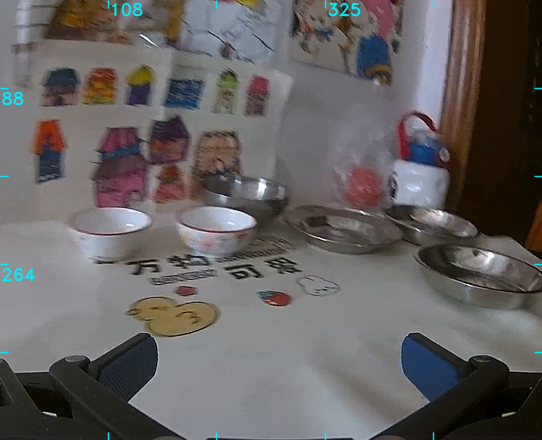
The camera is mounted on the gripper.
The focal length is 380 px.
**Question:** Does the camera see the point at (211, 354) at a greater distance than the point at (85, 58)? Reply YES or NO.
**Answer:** NO

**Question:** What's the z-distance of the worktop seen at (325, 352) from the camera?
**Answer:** approximately 10.5 in

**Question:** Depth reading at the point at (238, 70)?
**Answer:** approximately 20.7 in

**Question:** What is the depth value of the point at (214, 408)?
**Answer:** approximately 7.9 in

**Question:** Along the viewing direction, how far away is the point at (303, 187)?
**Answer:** approximately 25.8 in

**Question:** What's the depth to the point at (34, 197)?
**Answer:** approximately 16.7 in

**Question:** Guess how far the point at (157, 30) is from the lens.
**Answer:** approximately 17.5 in

